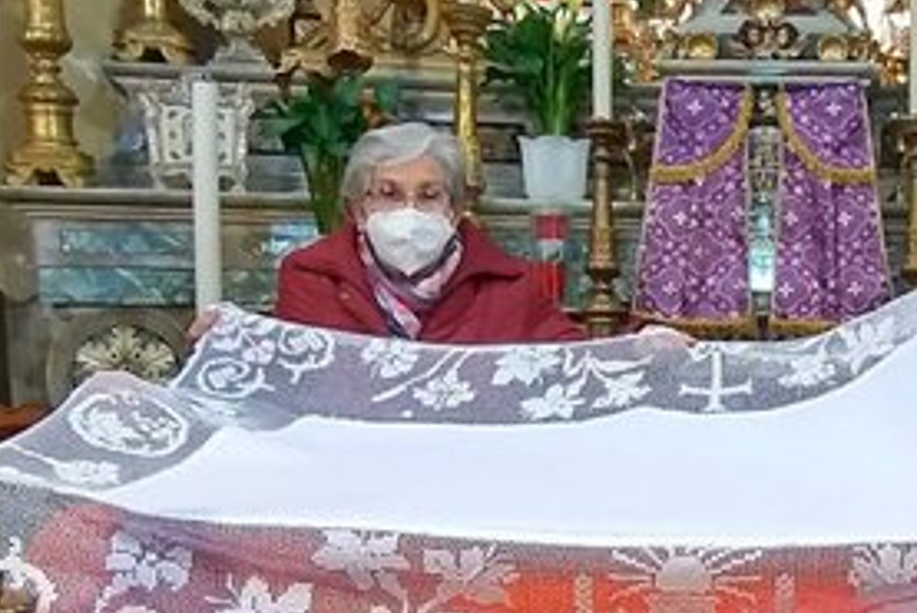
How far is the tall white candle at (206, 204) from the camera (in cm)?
211.8
